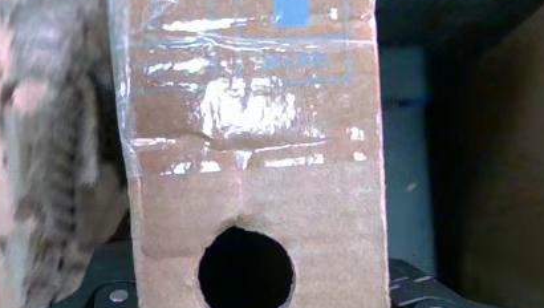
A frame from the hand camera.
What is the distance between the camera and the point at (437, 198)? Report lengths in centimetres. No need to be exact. 45 cm
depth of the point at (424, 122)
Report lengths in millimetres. 461 mm
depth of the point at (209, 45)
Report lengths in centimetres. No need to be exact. 11 cm
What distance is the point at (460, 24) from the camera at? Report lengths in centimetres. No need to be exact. 40 cm
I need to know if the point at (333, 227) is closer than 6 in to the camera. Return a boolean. True
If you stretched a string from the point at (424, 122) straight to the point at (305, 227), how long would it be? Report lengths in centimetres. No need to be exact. 36 cm
